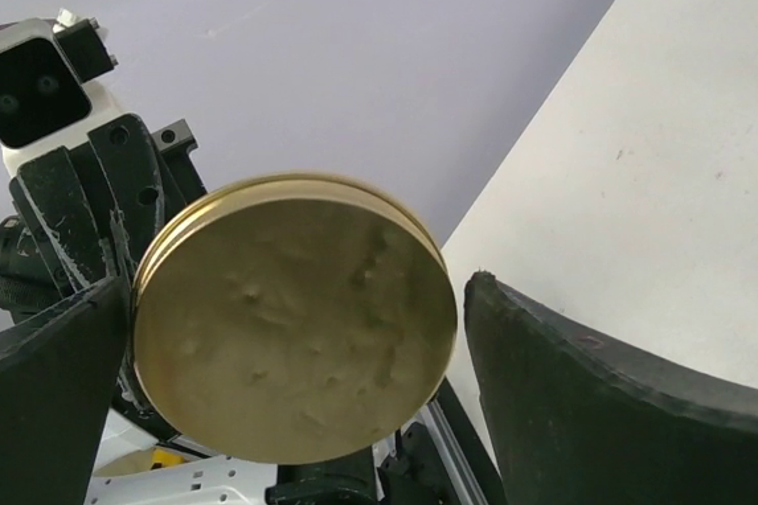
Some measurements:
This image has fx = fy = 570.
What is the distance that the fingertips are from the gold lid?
Approx. 1.9 cm

